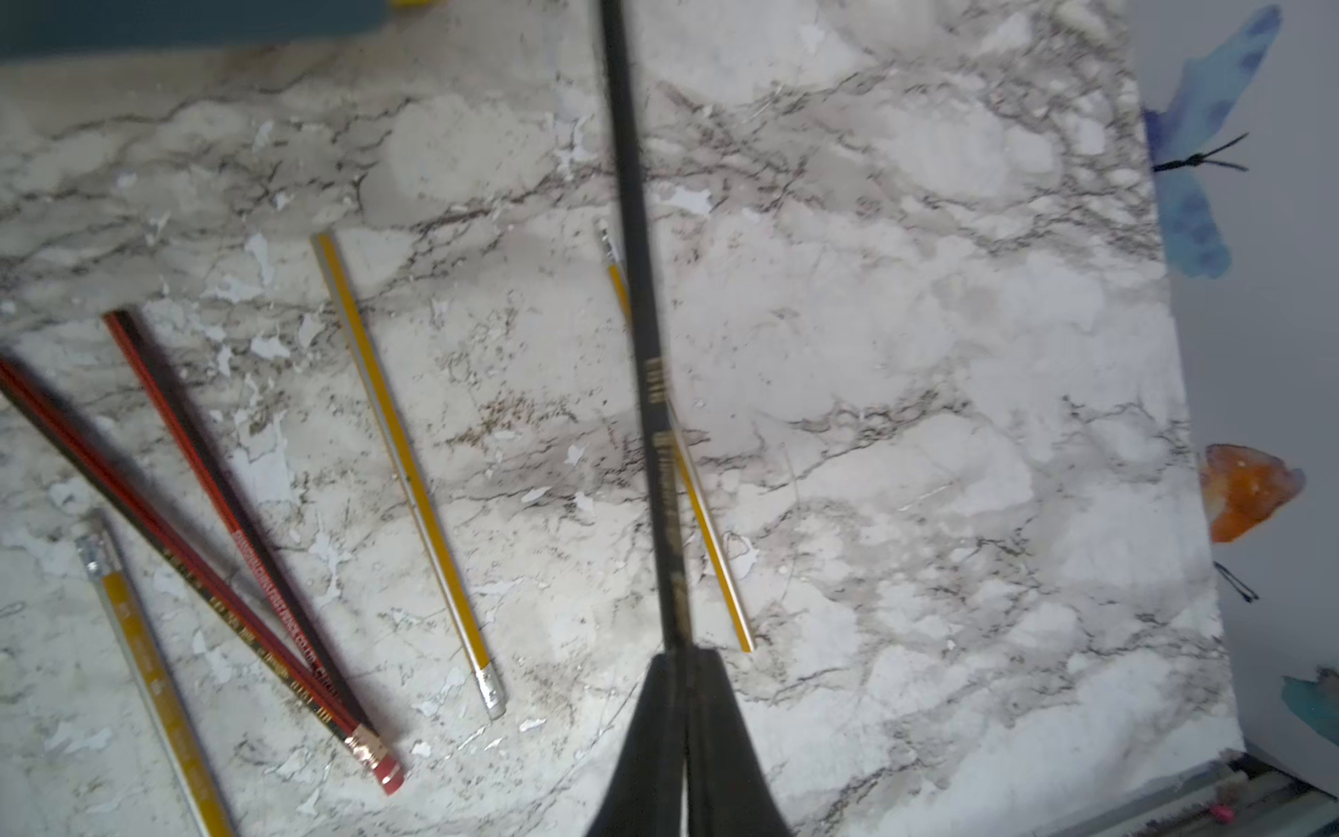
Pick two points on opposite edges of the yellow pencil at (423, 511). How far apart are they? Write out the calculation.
Real size ≈ 19.0 cm
Opposite edges: (320, 234), (500, 716)
Apparent size = √((500 − 320)² + (716 − 234)²) = 515 px
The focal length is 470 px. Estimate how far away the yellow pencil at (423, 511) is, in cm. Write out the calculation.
Distance from the camera = focal length × real size / apparent size = 470 × 19.0 / 515 = 17.3 cm
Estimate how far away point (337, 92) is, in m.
0.19
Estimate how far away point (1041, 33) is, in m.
0.27
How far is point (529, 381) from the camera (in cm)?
19.8
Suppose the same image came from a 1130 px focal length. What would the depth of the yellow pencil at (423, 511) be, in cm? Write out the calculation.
Distance from the camera = focal length × real size / apparent size = 1130 × 19.0 / 515 = 41.7 cm
